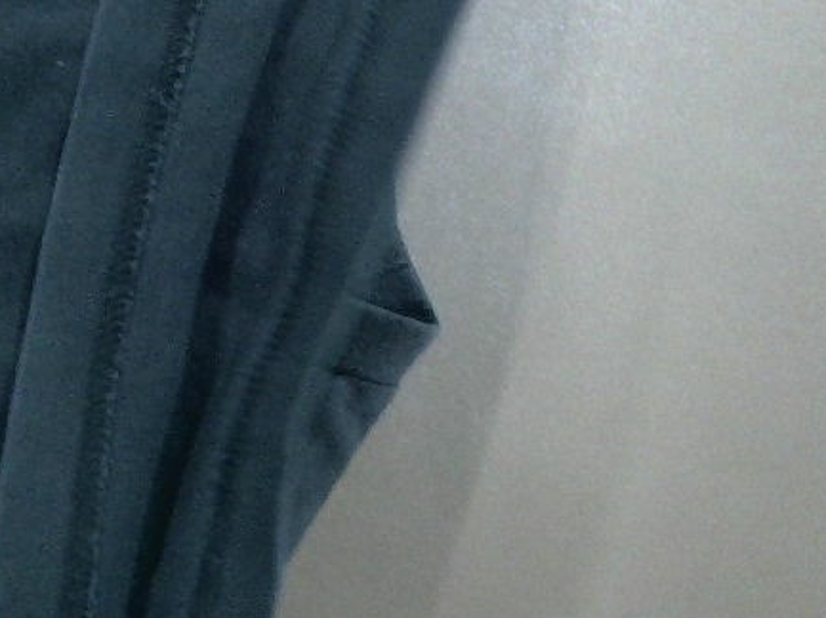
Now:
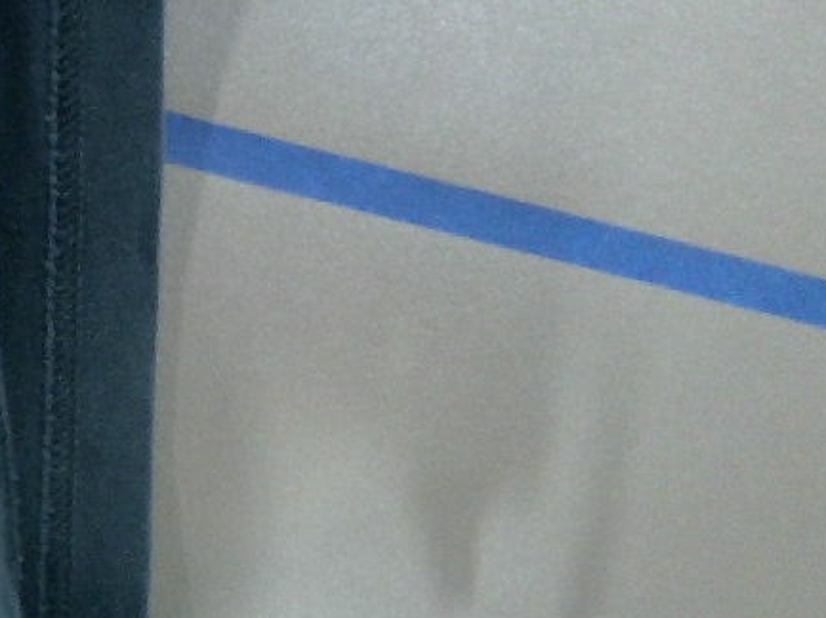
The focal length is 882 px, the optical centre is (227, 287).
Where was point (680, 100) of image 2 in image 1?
out of view
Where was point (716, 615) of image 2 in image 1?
out of view
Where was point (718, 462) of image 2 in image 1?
out of view
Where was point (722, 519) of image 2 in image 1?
out of view
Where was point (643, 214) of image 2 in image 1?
out of view
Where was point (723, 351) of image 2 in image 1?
out of view
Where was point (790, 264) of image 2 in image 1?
out of view
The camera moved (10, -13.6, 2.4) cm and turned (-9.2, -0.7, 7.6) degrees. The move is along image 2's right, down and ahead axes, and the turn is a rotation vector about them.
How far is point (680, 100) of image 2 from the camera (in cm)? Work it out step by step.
In image 1: out of view, so can't triangulate
Estimated depth ≈ 18.2 cm
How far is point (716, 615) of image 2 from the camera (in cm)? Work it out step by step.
In image 1: out of view, so can't triangulate
Estimated depth ≈ 18.7 cm
